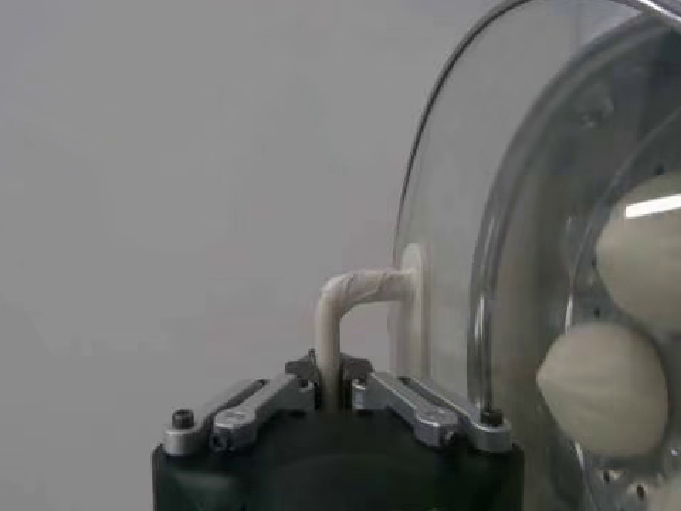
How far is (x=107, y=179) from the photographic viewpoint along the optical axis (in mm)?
531

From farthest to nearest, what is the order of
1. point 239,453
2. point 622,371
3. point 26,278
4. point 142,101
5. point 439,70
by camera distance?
point 439,70, point 142,101, point 26,278, point 622,371, point 239,453

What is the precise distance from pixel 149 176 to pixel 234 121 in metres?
0.12

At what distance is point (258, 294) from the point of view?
21.23 inches

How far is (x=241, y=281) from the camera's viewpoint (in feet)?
1.77

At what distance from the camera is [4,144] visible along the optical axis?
512 millimetres

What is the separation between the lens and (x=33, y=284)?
1.640 feet

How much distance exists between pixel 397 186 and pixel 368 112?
0.336 feet

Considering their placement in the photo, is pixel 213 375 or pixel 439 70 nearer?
pixel 213 375

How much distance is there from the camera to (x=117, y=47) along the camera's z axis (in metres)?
0.54

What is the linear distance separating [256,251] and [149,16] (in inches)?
12.85

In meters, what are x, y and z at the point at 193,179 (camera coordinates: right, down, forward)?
(-0.178, -0.092, 0.551)

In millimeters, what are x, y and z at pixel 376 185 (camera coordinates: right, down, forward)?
(43, -86, 578)

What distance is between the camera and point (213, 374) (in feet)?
1.70

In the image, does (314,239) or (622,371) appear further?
(314,239)

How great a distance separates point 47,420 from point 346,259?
383 mm

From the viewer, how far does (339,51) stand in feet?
1.98

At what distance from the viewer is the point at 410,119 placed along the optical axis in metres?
0.60

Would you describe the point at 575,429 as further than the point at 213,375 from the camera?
No

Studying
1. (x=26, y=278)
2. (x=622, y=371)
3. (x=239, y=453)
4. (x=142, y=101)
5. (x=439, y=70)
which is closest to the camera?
(x=239, y=453)

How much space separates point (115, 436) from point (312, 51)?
1.703 feet

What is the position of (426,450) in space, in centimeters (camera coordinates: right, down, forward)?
(2.7, 6.1, 15.0)

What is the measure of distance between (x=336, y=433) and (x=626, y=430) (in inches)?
6.92
